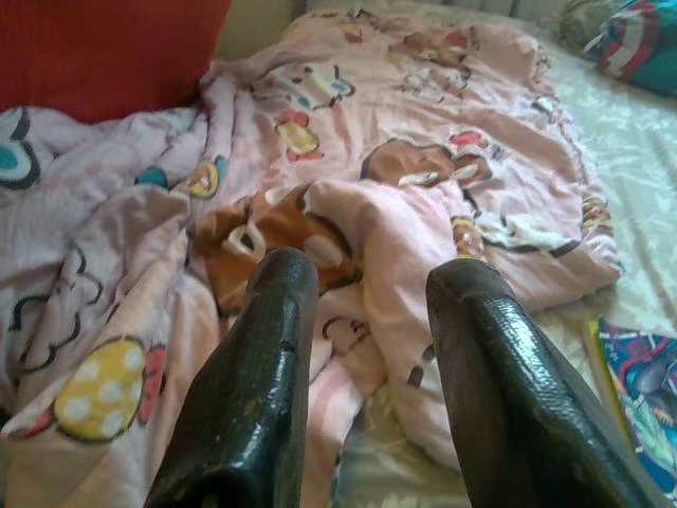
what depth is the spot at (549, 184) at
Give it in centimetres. Approximately 64.6 cm.
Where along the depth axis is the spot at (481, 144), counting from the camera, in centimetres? Roughly 69.0 cm.
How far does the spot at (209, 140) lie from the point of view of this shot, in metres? The depth is 0.536 m.
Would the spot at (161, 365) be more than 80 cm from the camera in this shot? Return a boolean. False
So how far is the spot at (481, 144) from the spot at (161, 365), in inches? Roughly 22.8 in.
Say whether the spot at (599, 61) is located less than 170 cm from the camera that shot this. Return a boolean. True
